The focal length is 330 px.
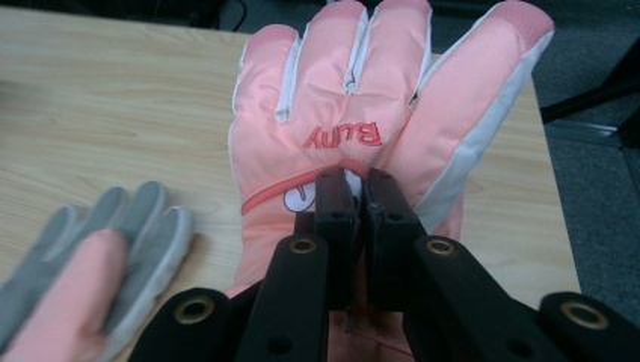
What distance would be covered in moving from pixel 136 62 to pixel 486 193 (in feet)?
1.346

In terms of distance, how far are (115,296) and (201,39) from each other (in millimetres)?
332

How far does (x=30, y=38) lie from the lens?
0.430 m

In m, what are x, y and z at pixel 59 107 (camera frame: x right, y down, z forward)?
(-0.279, -0.078, 0.350)

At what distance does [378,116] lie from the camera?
115 millimetres

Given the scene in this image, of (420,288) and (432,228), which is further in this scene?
(432,228)

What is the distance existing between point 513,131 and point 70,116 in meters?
0.450

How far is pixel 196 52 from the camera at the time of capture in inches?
15.86

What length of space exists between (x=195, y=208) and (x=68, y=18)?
0.399 meters

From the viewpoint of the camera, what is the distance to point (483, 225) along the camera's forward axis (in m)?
0.257

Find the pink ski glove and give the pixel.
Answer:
(355,97)

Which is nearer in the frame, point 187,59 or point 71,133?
point 71,133

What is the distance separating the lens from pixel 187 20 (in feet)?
4.848

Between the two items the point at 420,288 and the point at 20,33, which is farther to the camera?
the point at 20,33

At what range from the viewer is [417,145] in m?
0.114

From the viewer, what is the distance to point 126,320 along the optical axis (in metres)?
0.203

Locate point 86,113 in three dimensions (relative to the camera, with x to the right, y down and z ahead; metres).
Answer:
(-0.245, -0.070, 0.343)

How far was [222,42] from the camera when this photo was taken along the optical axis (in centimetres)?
41.3
